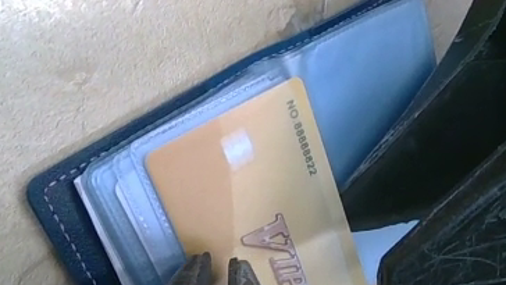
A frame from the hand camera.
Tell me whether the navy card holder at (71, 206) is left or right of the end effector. Left.
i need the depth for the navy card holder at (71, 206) ~134 mm.
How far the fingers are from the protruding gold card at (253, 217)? ~19 mm.
